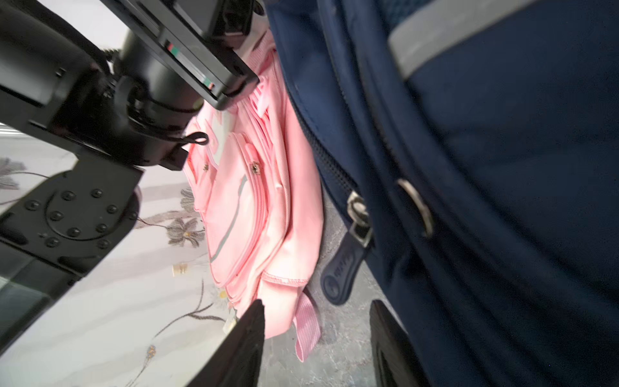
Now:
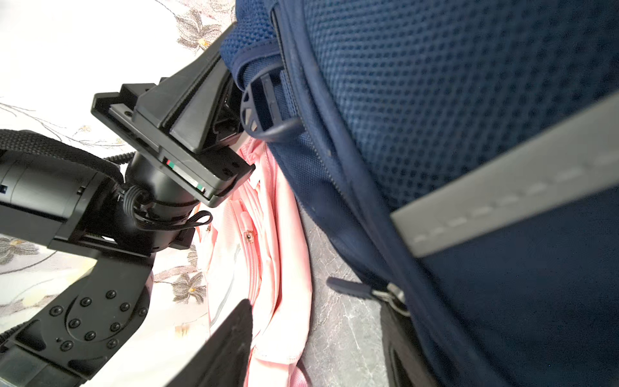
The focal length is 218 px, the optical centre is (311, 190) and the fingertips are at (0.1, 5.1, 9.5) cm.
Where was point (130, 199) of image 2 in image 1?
[123, 91]
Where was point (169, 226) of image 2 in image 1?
[164, 136]
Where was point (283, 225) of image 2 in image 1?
[294, 153]
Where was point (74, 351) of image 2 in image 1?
[61, 247]
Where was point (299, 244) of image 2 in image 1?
[312, 174]
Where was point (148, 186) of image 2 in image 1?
[143, 80]
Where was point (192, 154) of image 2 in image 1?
[200, 39]
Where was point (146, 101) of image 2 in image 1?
out of view
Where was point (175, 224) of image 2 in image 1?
[170, 135]
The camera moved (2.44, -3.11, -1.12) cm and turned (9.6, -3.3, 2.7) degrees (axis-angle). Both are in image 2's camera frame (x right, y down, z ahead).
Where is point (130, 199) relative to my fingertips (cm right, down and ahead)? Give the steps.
In image 1: (123, 91)
Lens distortion: small, but non-square pixels can throw off triangulation
Depth: about 16.6 cm
Right of the camera = (x - centre x) * depth / focal length = (130 - 311) * 16.6 / 218 = -13.8 cm
Down from the camera = (y - centre y) * depth / focal length = (199 - 190) * 16.6 / 218 = 0.7 cm
Offset = (right, down, depth) - fingertips = (-13.8, 0.7, 16.6) - (0.1, 5.1, 9.5) = (-13.9, -4.4, 7.1) cm
Between the fingers? no
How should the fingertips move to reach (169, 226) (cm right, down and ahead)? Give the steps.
In image 1: (164, 136)
Lens distortion: small, but non-square pixels can throw off triangulation
Depth: about 18.6 cm
Right of the camera: about -12.1 cm
Down from the camera: about 2.9 cm
Offset = (right, down, depth) - fingertips = (-12.1, 2.9, 18.6) - (0.1, 5.1, 9.5) = (-12.2, -2.2, 9.1) cm
Between the fingers? no
